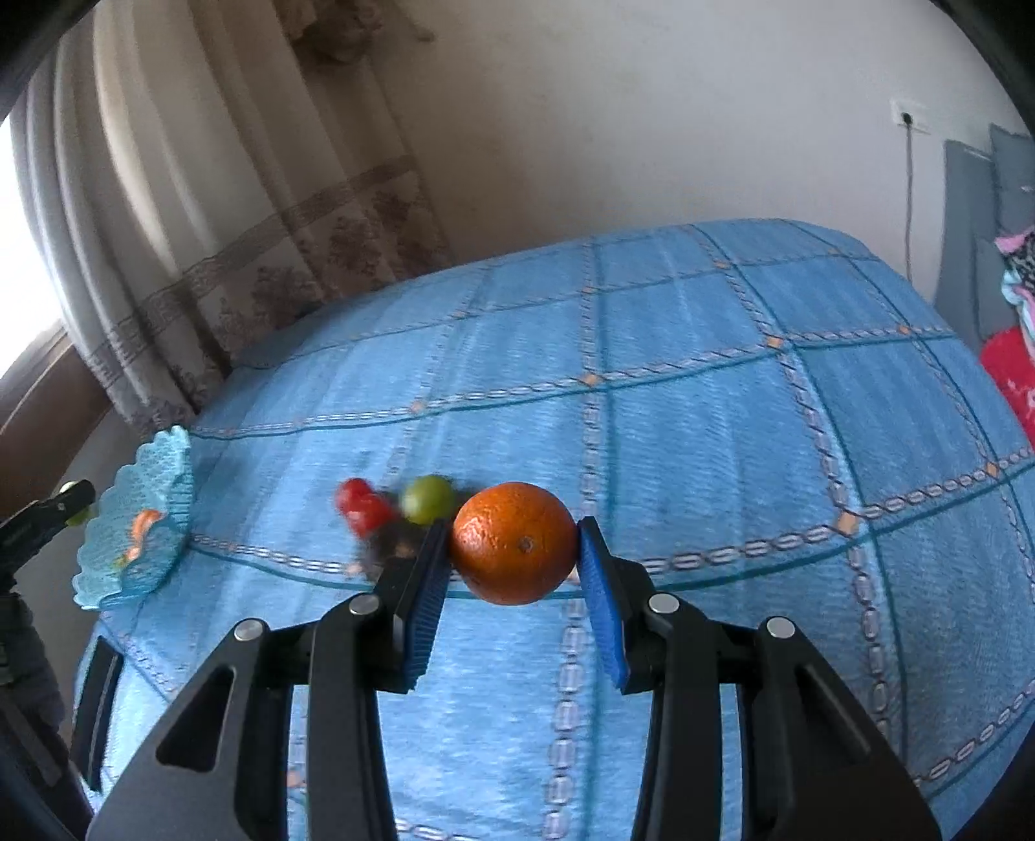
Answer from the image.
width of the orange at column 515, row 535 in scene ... 3.6 centimetres.
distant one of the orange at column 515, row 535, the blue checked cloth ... The blue checked cloth.
